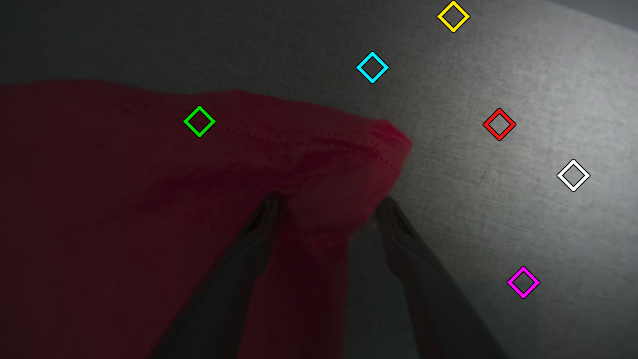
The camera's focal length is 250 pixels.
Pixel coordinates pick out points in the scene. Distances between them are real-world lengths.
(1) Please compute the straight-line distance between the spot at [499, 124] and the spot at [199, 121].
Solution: Roughly 0.140 metres in a straight line.
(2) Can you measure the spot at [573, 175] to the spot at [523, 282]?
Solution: 0.056 metres
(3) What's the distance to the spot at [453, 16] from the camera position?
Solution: Roughly 0.119 metres from the viewpoint.
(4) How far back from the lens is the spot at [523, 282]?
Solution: Approximately 0.108 metres.
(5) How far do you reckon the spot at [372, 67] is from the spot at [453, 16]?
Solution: The distance is about 0.049 metres.
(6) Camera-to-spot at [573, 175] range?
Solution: The spot at [573, 175] sits about 0.110 metres away.
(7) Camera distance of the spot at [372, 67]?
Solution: Approximately 0.119 metres.
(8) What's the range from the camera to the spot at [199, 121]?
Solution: The depth is 0.110 metres.
